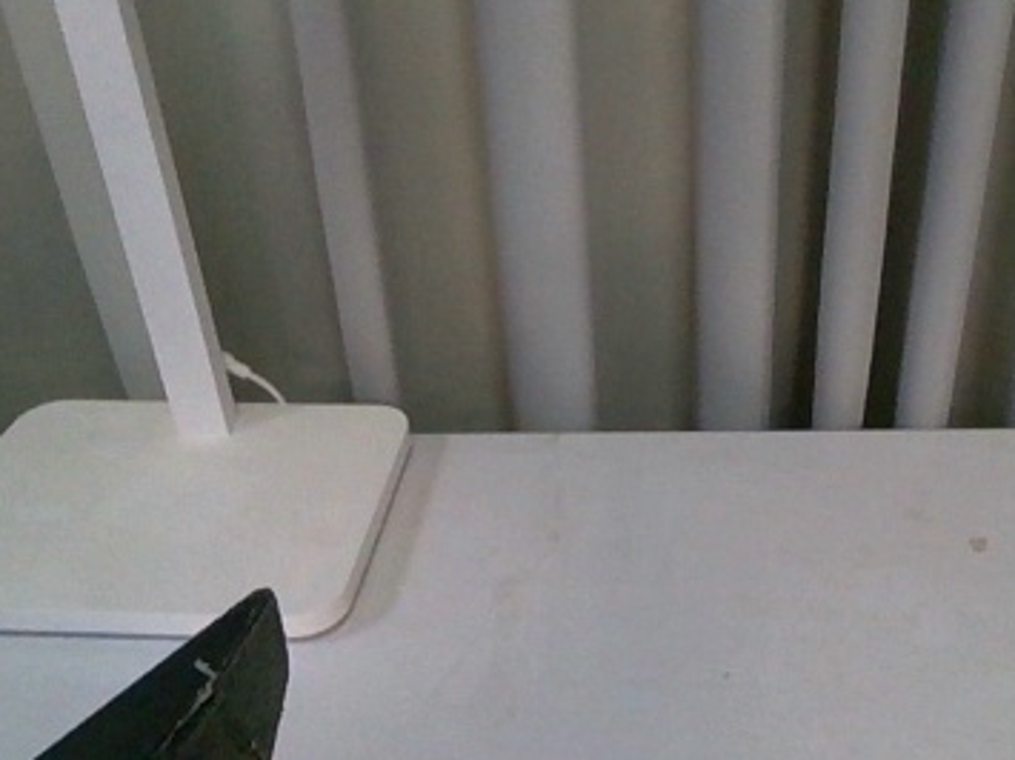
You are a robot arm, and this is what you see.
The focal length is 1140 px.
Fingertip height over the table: 261 mm
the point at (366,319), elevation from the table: 45 mm
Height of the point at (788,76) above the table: 172 mm
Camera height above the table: 331 mm
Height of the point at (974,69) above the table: 183 mm
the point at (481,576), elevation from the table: 0 mm
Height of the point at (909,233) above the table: 90 mm
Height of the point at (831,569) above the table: 0 mm
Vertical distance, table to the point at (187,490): 17 mm
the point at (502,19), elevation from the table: 203 mm
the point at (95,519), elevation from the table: 16 mm
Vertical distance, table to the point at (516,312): 47 mm
